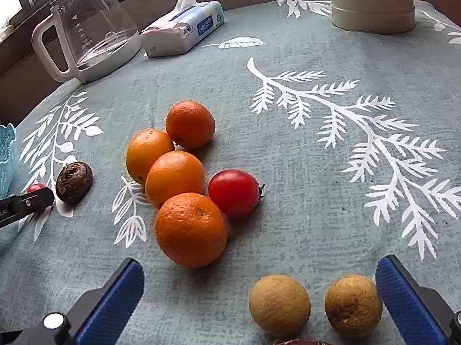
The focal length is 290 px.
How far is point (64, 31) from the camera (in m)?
0.380
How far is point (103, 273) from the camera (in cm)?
16.0
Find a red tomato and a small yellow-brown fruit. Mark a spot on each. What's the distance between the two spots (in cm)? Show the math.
Red tomato: pixel (234, 190), depth ~ 15.8 cm
Small yellow-brown fruit: pixel (353, 306), depth ~ 10.0 cm
Difference across the image ~ 6.7 cm
Depth difference = 15.8 - 10.0 = 5.8 cm
Total distance = sqrt(difference across the image**2 + depth difference**2) = sqrt(6.7**2 + 5.8**2) = 8.9 cm
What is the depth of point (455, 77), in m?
0.214
